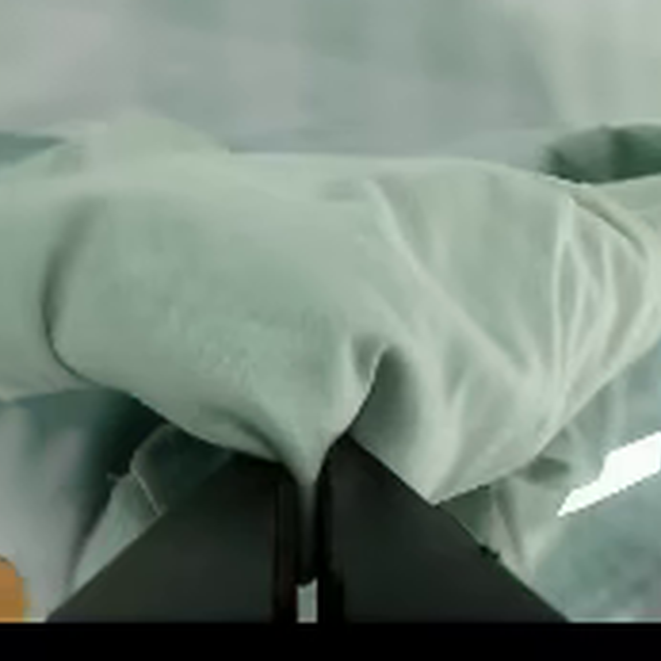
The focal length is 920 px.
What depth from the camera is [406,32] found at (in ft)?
1.314

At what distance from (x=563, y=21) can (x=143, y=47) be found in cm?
28.3

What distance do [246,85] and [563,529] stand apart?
319mm

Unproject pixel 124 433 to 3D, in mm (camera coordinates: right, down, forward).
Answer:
(-66, 33, 293)

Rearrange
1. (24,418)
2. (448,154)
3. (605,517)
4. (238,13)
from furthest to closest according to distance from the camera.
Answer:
(605,517)
(448,154)
(238,13)
(24,418)

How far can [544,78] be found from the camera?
48.6 cm

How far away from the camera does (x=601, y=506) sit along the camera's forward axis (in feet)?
1.810

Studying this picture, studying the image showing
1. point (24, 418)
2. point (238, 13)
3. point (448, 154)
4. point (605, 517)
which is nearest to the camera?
point (24, 418)

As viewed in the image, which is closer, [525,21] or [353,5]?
[353,5]

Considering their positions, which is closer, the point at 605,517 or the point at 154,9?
the point at 154,9

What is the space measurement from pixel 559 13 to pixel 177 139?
0.908 feet

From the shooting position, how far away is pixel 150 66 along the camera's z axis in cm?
30.1

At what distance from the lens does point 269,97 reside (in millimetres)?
341

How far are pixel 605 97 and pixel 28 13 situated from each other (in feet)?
1.205

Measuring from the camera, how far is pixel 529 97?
47.6 centimetres

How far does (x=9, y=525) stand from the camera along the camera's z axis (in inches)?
10.38

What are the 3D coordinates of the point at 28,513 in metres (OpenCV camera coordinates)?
(-0.088, 0.054, 0.268)

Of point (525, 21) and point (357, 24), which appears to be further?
point (525, 21)

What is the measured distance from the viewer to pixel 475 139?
0.441m

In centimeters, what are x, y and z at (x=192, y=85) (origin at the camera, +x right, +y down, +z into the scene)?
(-4.7, -8.4, 31.4)

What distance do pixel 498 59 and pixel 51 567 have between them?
32.0 centimetres

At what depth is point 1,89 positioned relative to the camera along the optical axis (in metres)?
0.263

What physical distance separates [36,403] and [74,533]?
4.3 cm
